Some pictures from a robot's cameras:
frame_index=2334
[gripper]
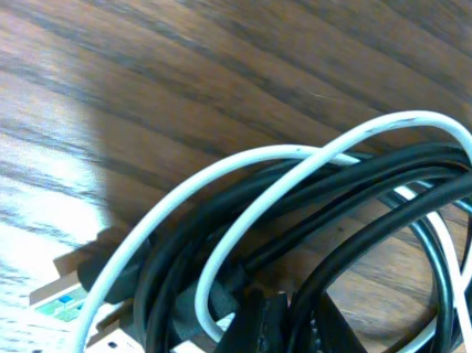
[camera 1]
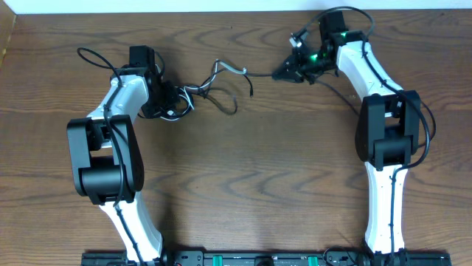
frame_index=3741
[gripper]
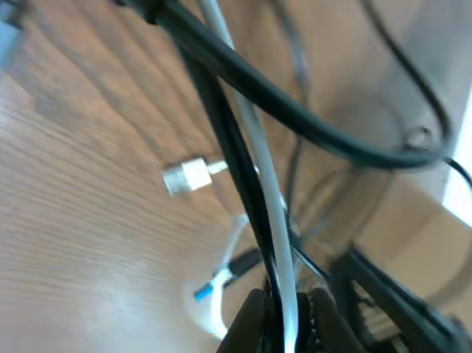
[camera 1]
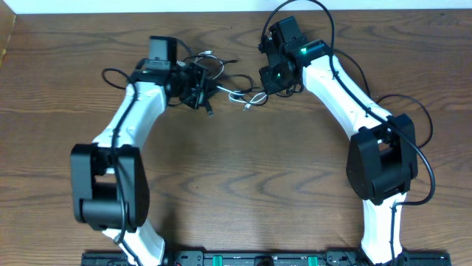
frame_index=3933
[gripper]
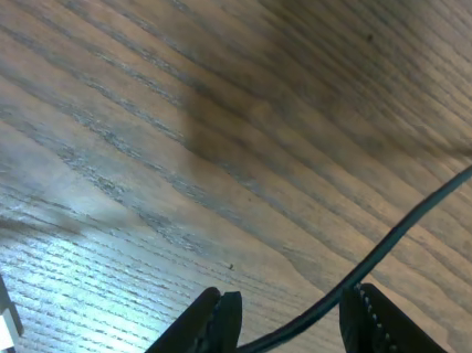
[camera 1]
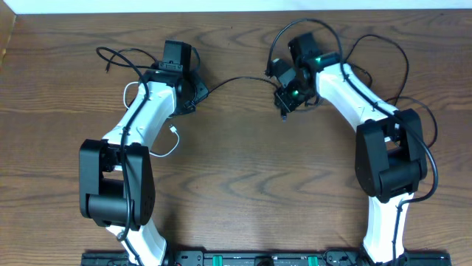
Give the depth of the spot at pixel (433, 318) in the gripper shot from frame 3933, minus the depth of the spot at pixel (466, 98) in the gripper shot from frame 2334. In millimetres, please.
92 millimeters

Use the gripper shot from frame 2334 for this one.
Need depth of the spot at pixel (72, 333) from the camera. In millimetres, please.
~98 millimeters

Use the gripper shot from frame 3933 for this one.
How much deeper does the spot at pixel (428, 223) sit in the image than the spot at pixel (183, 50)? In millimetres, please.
~30 millimeters

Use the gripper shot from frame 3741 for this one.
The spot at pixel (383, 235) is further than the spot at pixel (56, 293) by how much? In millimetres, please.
~451 millimeters

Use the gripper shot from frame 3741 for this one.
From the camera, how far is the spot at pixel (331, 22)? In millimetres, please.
~216 millimeters

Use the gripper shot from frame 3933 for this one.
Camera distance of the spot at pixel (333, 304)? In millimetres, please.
~168 millimeters

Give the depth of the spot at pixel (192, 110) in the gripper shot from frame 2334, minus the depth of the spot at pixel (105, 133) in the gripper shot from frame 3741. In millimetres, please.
-90 millimeters

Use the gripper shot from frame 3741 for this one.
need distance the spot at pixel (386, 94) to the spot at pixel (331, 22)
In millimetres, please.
~132 millimeters

